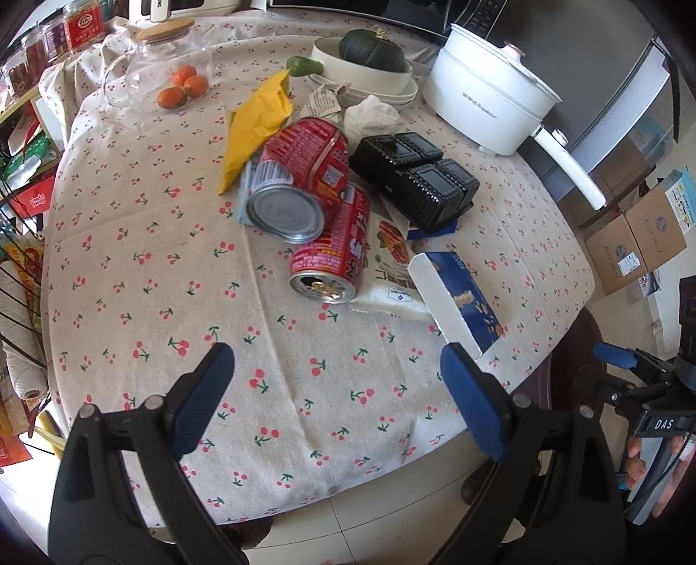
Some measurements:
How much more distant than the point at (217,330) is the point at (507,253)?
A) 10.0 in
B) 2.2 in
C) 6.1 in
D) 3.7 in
D
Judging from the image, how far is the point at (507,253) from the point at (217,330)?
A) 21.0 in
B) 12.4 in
B
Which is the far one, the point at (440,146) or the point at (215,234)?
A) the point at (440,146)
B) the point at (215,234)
A
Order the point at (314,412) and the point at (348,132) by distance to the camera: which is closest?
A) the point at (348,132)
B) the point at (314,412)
B
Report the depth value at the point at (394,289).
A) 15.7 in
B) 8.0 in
B
